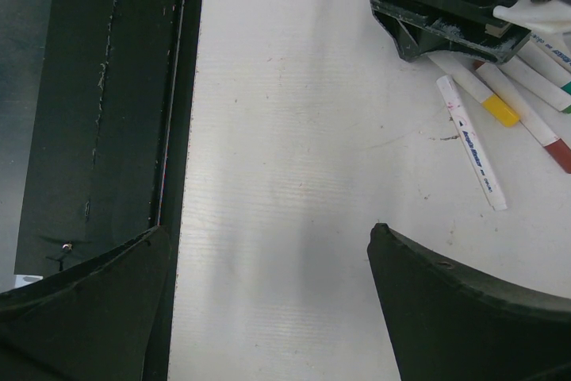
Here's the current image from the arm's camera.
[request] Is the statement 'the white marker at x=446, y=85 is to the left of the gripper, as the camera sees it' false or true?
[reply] false
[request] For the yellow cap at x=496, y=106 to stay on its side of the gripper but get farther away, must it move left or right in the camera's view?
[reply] right
